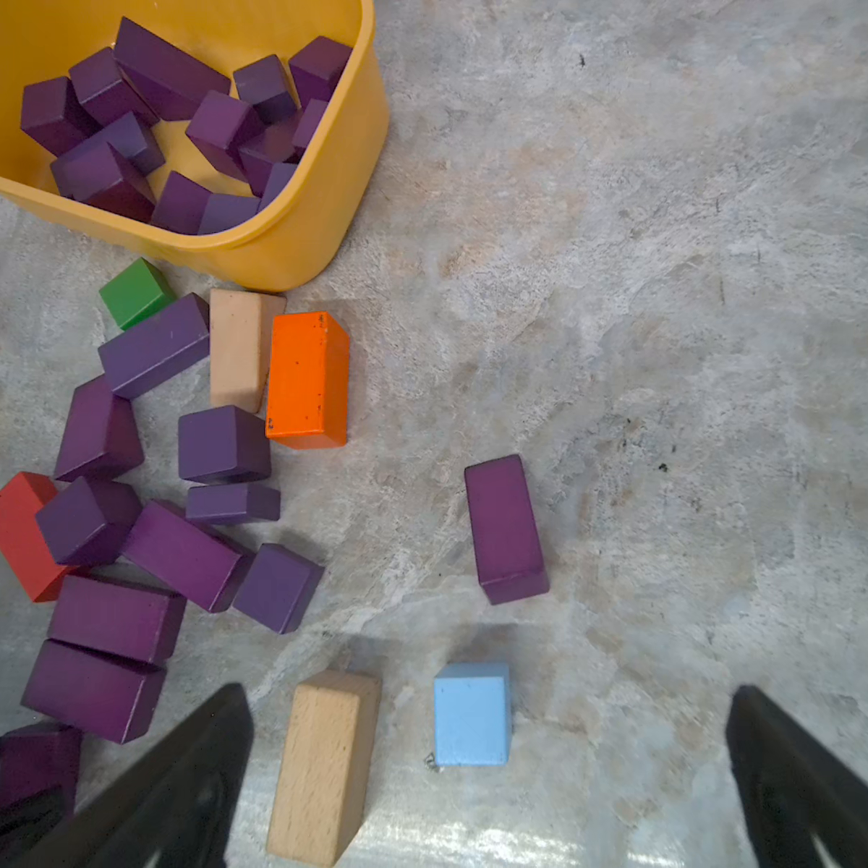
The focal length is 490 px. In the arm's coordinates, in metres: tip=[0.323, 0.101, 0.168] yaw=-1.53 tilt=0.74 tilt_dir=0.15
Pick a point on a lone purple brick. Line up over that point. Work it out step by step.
Lone purple brick: pixel (506, 530)
Where the gripper would land: (533, 632)
Offset right in the image ≈ -0.012 m
Offset up in the image ≈ 0.045 m
Image right, in the arm's axes = (cos(yaw), sin(yaw)) = (cos(-1.53), sin(-1.53)) = (0.041, -0.999)
Image up, in the arm's axes = (-sin(yaw), cos(yaw)) = (0.999, 0.041)
Move = offset right · image right + offset up · image up = -0.012 · (0.041, -0.999) + 0.045 · (0.999, 0.041) = (0.044, 0.014) m
Target = tip + move = (0.323, 0.101) + (0.044, 0.014) = (0.367, 0.115) m
Length of the move = √(0.044² + 0.014²) = 0.046 m
Already lined up (within 0.02 m)? 0.046 ≥ 0.02, so no
